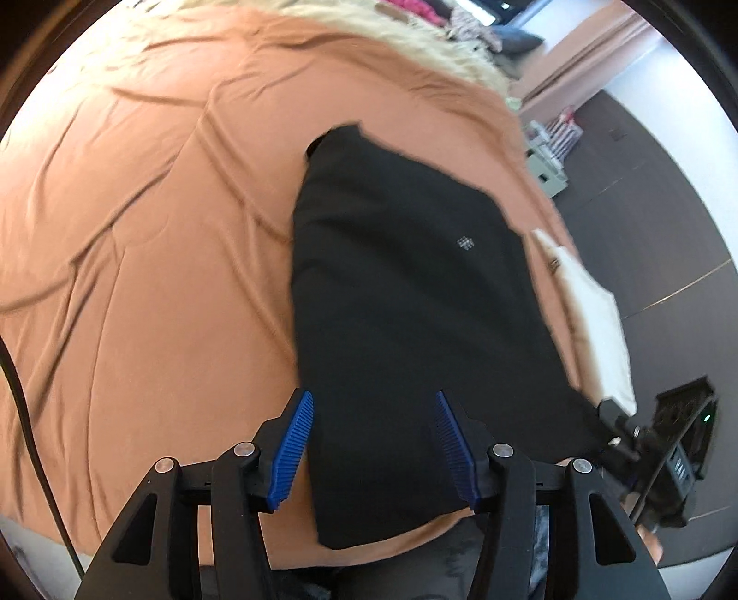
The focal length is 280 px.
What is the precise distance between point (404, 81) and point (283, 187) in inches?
23.21

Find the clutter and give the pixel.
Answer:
[442, 18]

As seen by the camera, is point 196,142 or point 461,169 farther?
point 461,169

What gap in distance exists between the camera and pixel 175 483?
5.4 centimetres

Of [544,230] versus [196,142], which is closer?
[196,142]

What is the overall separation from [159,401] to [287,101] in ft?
1.327

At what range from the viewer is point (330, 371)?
0.157 m

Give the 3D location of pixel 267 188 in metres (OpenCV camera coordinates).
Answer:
(-0.094, -0.119, 0.227)

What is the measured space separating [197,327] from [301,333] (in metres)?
0.073

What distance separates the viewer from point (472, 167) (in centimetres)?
47.5

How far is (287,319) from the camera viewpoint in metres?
0.193

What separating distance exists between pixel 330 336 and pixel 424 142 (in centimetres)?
43.0

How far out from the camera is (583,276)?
478mm

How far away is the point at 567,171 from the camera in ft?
4.118

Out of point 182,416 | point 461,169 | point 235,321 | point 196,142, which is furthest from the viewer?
point 461,169

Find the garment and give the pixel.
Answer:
(406,300)

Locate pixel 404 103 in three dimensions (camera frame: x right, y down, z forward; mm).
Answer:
(74, -469, 484)

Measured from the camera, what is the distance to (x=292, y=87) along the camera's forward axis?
0.331m

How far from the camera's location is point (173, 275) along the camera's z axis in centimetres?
16.4
